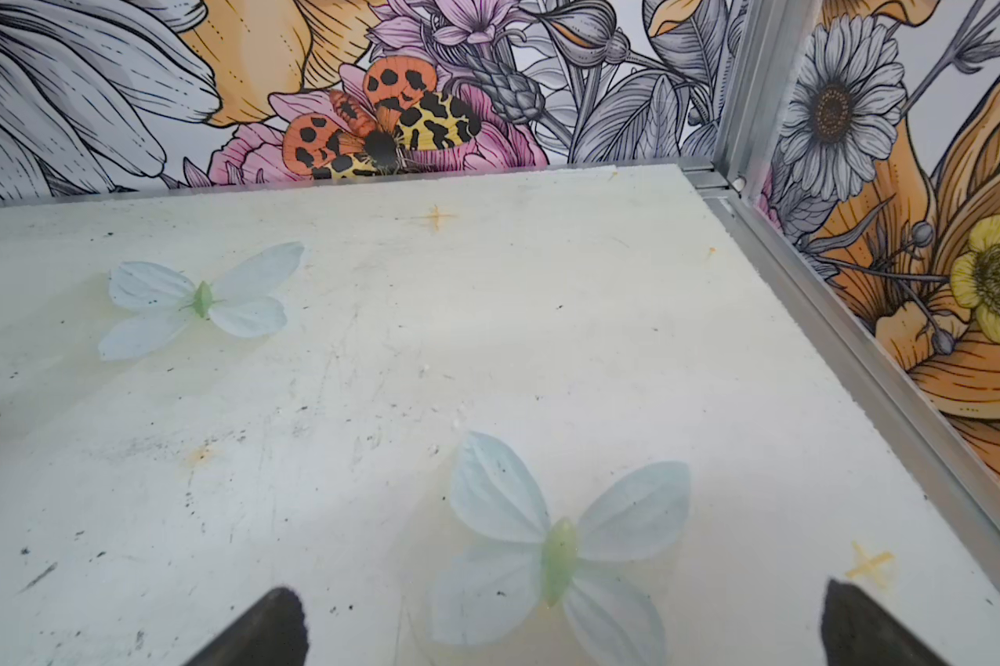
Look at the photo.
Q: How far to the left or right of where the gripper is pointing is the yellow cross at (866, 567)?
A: Right: 12.4 centimetres.
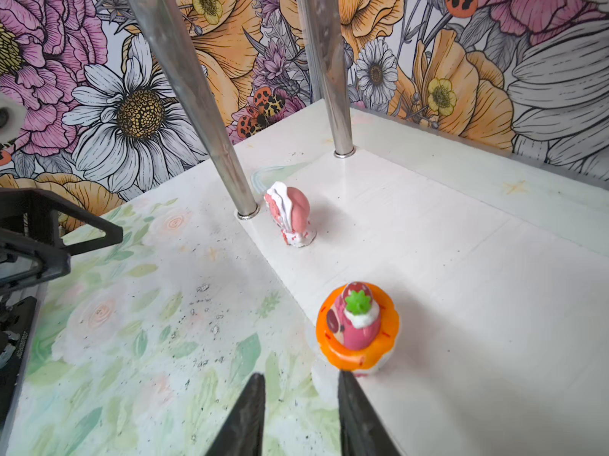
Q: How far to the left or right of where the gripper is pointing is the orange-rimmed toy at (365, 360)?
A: Right: 3.9 centimetres.
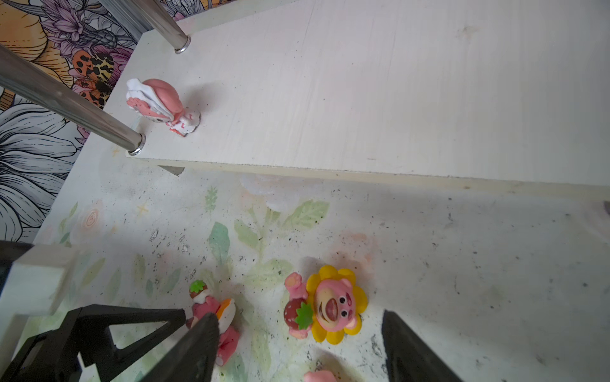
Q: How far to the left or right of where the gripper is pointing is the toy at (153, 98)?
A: Left: 13.1 centimetres.
